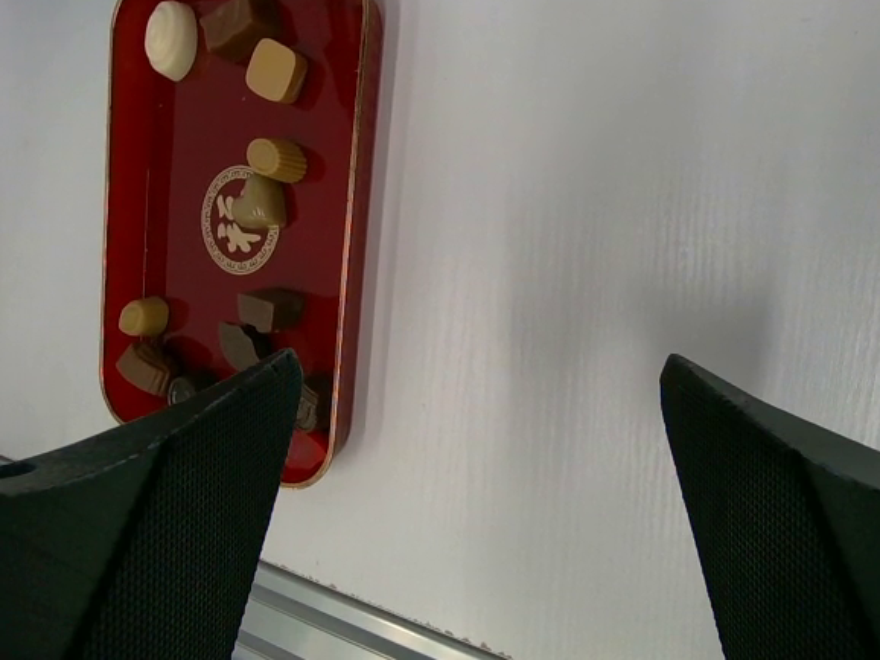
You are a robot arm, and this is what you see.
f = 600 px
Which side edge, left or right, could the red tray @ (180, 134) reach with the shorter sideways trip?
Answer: left
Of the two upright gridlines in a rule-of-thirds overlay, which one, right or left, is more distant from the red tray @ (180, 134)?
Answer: right
